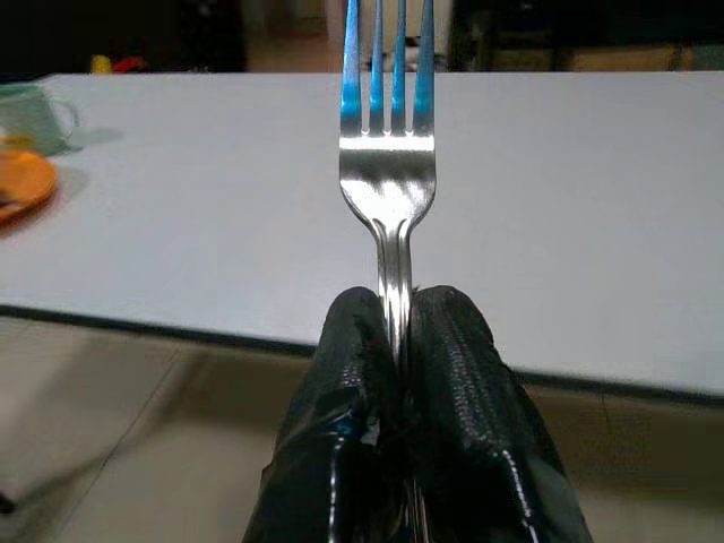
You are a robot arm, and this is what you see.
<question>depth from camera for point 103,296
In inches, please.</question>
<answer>About 13.5 in from the camera.</answer>
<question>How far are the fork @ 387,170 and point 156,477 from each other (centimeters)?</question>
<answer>About 97.2 cm, straight-line.</answer>
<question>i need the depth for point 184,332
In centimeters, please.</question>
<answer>31.2 cm from the camera.</answer>
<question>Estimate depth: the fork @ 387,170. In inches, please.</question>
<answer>Approximately 4.6 in.</answer>
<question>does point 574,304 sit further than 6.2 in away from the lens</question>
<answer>Yep.</answer>
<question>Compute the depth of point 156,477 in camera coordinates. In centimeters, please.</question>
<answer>I'd estimate 88.6 cm.</answer>
